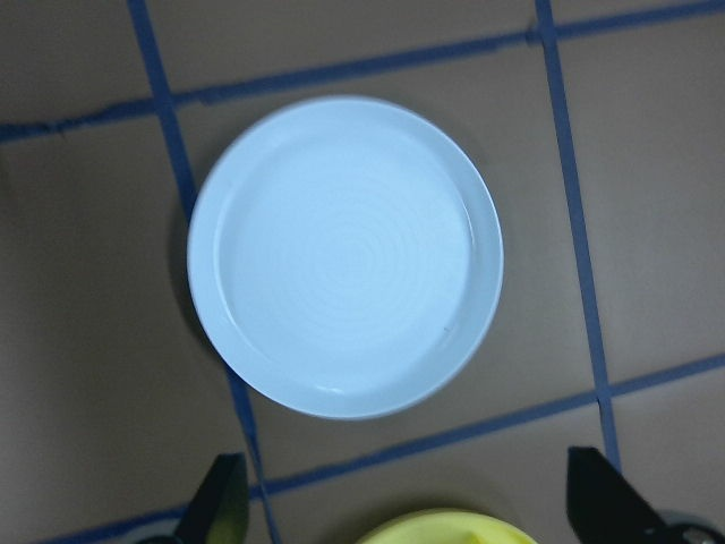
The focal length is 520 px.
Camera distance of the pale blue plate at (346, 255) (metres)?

0.326

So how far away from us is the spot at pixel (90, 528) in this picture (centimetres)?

32.5

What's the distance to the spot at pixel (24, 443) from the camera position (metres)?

0.313

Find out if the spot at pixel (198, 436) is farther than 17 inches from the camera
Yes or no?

no

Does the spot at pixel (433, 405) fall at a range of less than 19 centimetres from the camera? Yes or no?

no

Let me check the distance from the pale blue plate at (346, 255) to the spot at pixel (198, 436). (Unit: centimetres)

14.6

